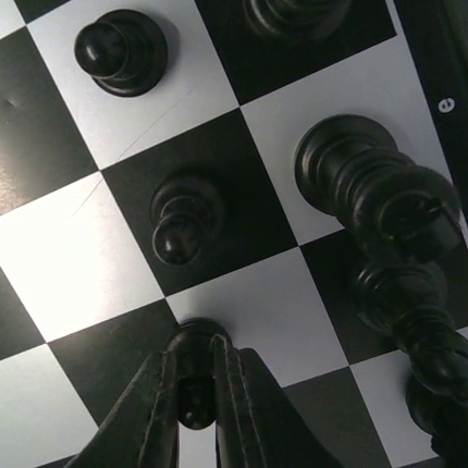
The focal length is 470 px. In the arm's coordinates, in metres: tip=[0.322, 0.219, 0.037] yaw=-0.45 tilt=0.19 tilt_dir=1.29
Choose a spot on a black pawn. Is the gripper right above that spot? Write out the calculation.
Black pawn: at (188, 209)
Where the gripper would land: (205, 377)
Offset right in the image: about -0.003 m
Offset up in the image: about 0.035 m
Image right, in the arm's axes = (cos(yaw), sin(yaw)) = (cos(-0.45), sin(-0.45)) = (0.900, -0.435)
Image up, in the arm's axes = (-sin(yaw), cos(yaw)) = (0.435, 0.900)
Move = offset right * image right + offset up * image up = -0.003 * (0.900, -0.435) + 0.035 * (0.435, 0.900) = (0.013, 0.033) m
Goal = tip + move = (0.322, 0.219) + (0.013, 0.033) = (0.335, 0.252) m
Length of the move = sqrt(0.013^2 + 0.033^2) = 0.035 m
Lined up (within 0.02 m)? 0.035 >= 0.02, so no
